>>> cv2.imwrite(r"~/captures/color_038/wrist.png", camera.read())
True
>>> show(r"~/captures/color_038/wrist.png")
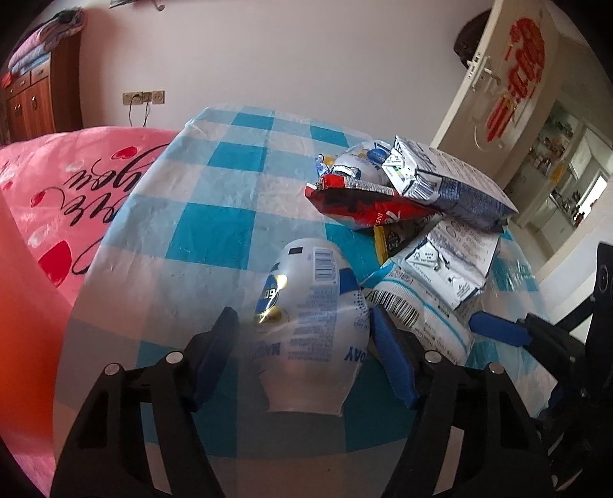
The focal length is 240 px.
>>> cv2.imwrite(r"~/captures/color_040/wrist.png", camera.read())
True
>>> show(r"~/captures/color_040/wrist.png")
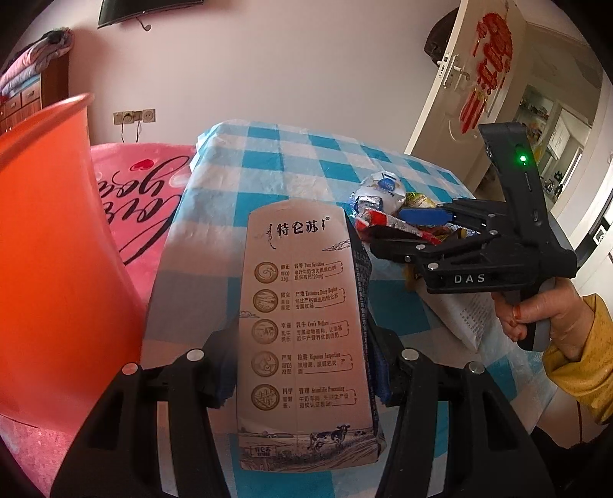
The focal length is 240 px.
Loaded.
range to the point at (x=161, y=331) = 5.0 inches
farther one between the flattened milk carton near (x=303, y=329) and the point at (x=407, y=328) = the point at (x=407, y=328)
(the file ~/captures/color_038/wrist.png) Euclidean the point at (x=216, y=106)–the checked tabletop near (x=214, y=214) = 9.9 inches
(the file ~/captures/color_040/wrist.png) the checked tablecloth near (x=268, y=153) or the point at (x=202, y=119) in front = the checked tablecloth near (x=268, y=153)
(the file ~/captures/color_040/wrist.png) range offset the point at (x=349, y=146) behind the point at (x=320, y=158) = 3.1 inches
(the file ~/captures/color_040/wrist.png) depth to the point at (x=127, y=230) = 11.6 inches
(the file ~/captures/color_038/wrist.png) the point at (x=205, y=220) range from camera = 6.3 inches
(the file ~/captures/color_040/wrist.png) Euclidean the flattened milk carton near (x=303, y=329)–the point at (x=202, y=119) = 59.0 inches
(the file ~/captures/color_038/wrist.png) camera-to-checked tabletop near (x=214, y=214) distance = 6.5 inches
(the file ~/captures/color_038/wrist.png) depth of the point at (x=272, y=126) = 11.6 inches
